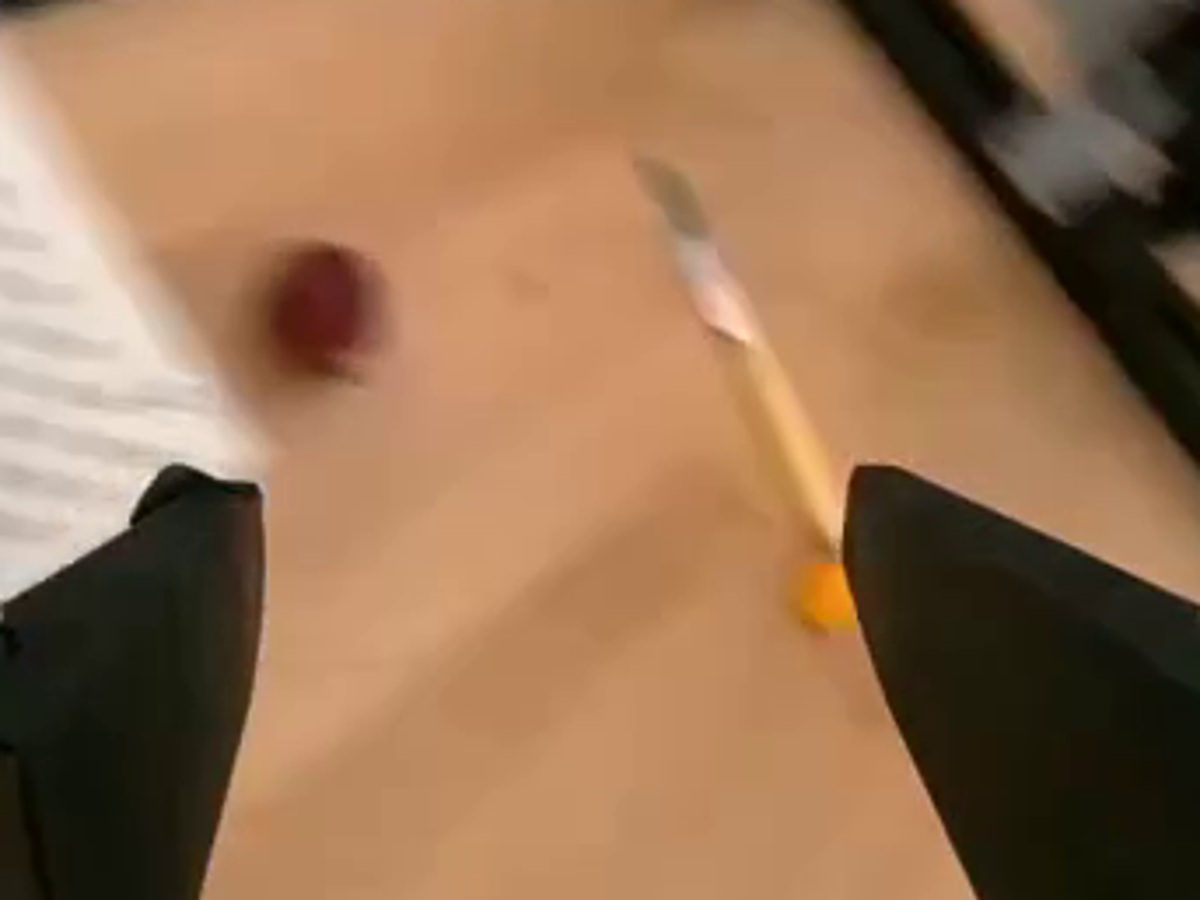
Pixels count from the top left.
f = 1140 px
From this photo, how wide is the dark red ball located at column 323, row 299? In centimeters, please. 4 cm, roughly.
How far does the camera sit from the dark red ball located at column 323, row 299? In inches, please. I'd estimate 16 in.
